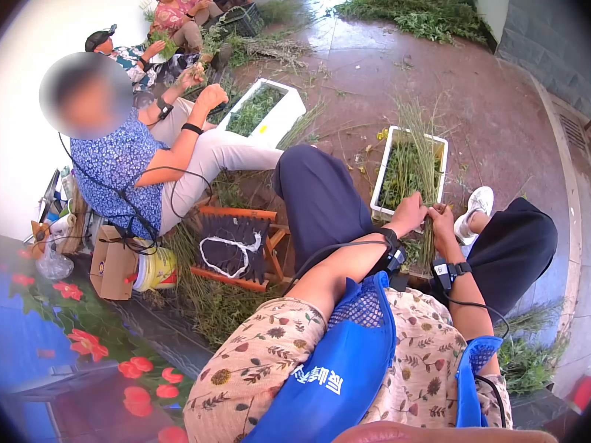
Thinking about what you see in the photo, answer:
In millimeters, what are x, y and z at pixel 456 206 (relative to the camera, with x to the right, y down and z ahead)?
(647, -58, 741)

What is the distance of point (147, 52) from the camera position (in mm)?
798

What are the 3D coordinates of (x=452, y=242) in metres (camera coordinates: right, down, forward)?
(0.347, 0.047, 0.411)

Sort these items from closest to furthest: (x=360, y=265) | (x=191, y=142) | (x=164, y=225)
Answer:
(x=360, y=265), (x=191, y=142), (x=164, y=225)

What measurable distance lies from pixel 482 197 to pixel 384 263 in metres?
0.591

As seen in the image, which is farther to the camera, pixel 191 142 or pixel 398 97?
pixel 398 97

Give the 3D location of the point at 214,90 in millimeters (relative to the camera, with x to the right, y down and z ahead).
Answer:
(-268, -438, 630)

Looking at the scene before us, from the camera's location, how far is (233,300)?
91.5 centimetres

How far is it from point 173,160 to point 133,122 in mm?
253

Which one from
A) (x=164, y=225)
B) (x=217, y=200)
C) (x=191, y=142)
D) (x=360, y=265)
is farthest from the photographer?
(x=217, y=200)

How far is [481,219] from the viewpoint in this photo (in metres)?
0.560

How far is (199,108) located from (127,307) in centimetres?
93.9

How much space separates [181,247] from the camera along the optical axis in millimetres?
1005

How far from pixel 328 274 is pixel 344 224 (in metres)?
0.128

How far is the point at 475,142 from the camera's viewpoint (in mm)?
743

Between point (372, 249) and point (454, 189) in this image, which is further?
point (454, 189)

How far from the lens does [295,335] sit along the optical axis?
0.220 meters

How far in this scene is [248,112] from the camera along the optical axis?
3.070 ft

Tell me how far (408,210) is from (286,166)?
0.990 ft

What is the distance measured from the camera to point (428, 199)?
53.8cm

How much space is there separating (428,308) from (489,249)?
30.7cm

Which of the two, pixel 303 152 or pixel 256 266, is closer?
pixel 303 152

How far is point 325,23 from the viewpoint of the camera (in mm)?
1136
